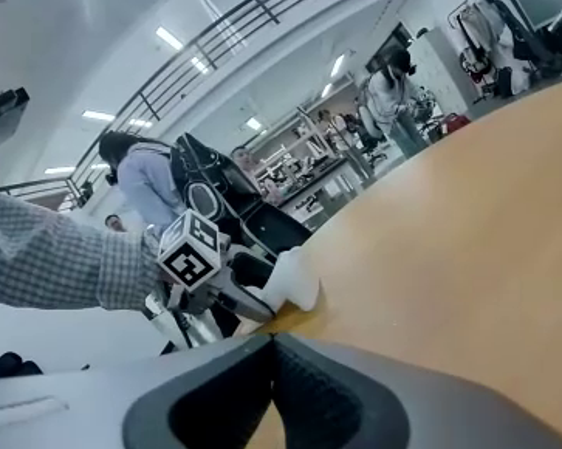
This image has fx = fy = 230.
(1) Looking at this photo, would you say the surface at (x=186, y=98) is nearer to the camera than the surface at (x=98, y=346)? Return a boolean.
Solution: false
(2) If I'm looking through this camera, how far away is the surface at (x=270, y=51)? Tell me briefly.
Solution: About 2.61 metres from the camera.
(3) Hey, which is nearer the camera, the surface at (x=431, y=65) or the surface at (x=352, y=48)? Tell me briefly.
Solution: That would be the surface at (x=431, y=65).
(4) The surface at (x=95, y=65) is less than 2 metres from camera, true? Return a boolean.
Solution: false
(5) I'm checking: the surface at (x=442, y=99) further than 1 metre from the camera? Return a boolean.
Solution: true
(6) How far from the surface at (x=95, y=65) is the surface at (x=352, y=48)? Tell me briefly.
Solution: It's about 4.48 metres.
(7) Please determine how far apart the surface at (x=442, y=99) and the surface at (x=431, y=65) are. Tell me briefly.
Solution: approx 0.62 metres
